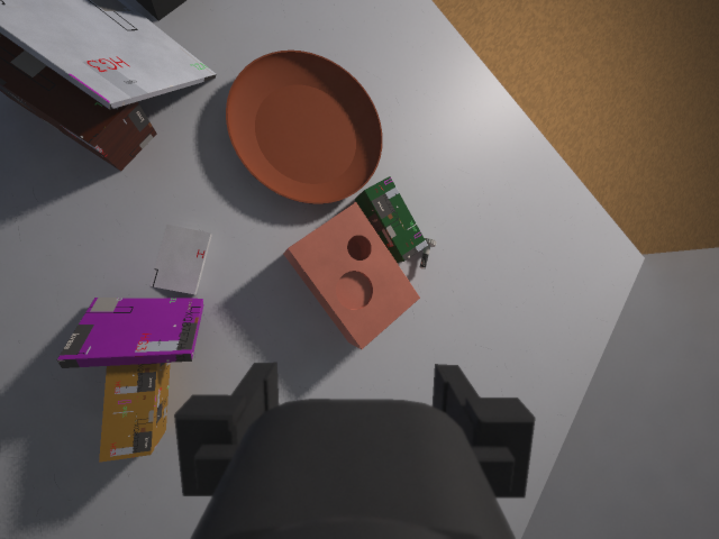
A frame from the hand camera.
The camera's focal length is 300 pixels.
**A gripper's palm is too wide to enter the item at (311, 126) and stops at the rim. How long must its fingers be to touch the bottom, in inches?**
~0.8 inches

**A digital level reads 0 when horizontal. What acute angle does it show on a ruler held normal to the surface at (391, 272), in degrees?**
~90°

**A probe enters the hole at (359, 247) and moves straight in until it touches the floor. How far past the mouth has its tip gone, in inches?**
~1.5 inches

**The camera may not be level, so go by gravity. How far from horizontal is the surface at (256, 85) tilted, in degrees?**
~24°

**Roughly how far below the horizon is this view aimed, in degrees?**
~70°

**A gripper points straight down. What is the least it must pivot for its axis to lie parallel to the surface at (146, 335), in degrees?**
~43°

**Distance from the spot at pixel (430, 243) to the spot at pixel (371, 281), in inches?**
~5.1 inches

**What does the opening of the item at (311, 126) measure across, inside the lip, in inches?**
~8.1 inches

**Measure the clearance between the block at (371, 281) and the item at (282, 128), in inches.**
~0.6 inches

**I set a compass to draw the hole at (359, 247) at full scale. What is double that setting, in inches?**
~1.3 inches

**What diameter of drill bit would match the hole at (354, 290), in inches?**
~1.9 inches

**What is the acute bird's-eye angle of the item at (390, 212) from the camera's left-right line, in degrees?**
~58°

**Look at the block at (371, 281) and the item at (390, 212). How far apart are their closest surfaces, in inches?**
~0.6 inches

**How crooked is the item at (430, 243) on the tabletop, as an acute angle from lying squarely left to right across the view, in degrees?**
~74°

